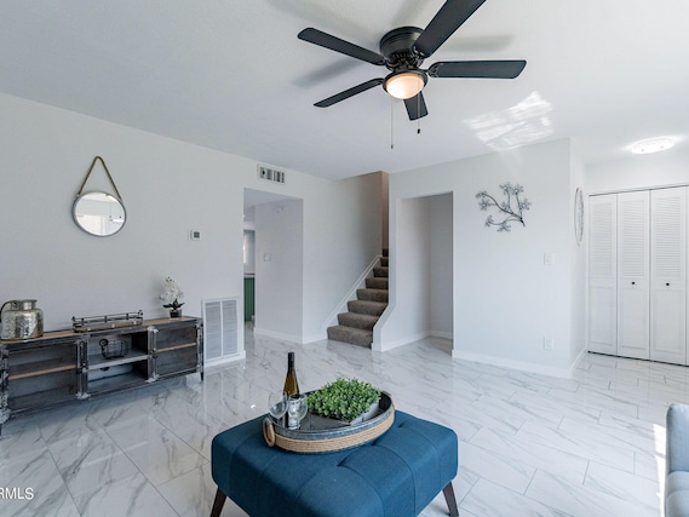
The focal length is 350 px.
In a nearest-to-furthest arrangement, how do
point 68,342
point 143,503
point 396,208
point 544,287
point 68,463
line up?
point 143,503
point 68,463
point 68,342
point 544,287
point 396,208

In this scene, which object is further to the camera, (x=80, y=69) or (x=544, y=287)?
(x=544, y=287)

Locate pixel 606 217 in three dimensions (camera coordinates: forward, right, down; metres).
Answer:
(4.62, 3.38, -0.53)

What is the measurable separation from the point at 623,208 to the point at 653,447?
3206 mm

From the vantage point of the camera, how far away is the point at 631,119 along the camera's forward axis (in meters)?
3.23

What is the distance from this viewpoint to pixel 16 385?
7.88ft

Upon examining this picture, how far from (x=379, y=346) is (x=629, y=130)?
364 cm

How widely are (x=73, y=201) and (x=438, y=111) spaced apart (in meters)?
3.28

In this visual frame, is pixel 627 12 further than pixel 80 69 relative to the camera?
No

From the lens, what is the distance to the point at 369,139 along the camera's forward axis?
3.70 m

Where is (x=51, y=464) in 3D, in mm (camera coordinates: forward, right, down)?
(2037, -1758, 1234)

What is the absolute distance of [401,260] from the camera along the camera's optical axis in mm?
5129

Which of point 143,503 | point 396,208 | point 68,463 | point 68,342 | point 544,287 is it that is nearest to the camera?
point 143,503

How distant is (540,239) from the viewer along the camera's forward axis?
3.89 meters

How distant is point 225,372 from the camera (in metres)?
3.82

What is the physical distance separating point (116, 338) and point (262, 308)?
9.30 ft

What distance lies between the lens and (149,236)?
137 inches

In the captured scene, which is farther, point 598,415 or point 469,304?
point 469,304

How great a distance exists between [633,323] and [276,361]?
4456 millimetres

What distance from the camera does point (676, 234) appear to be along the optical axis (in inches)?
164

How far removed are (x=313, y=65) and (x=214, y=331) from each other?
3032 mm

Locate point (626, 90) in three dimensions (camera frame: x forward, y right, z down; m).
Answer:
(2.68, 2.11, -1.26)

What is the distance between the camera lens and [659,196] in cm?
428
